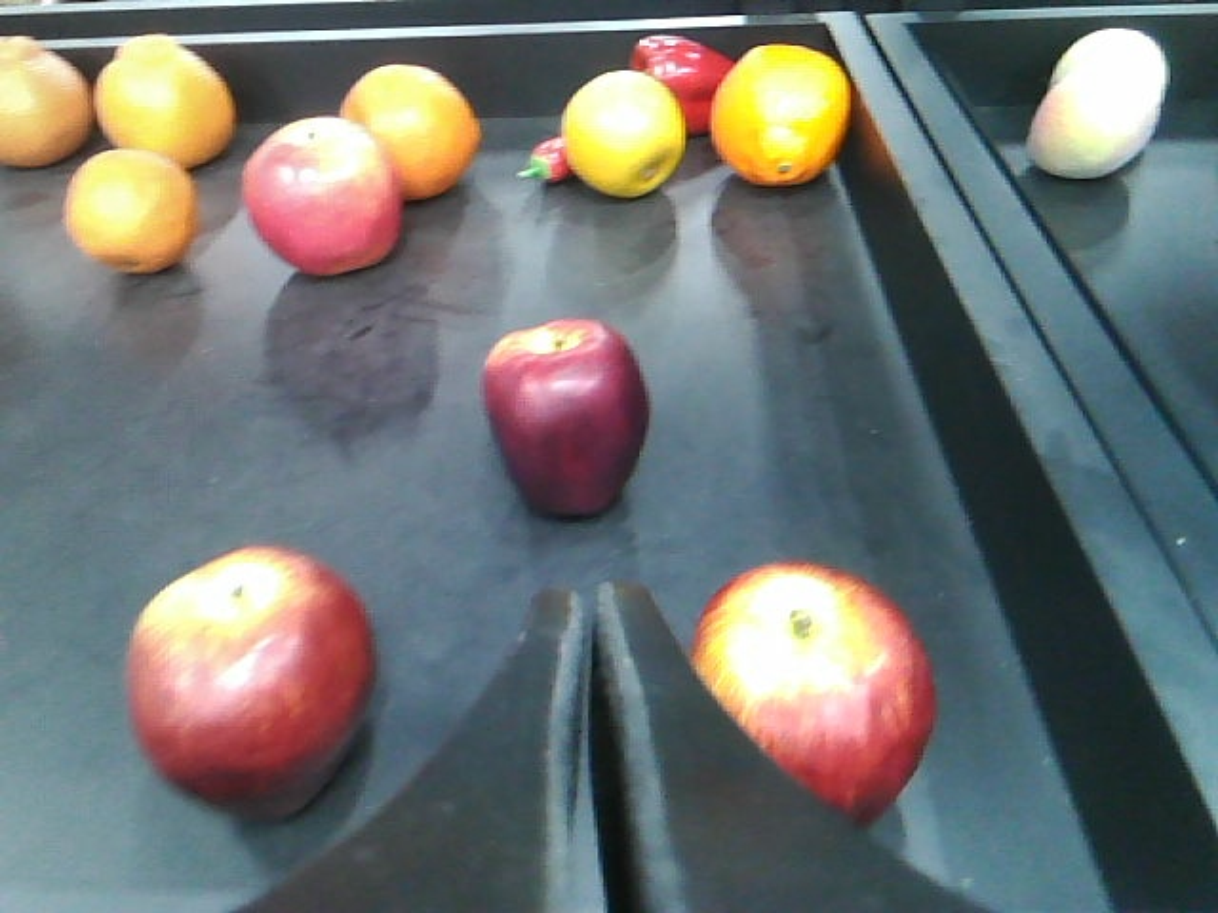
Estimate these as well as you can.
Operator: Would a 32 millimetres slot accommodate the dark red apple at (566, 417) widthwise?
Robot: no
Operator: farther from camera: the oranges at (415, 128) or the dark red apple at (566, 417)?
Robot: The oranges is further.
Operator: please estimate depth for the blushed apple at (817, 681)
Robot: That's 27.5 centimetres.
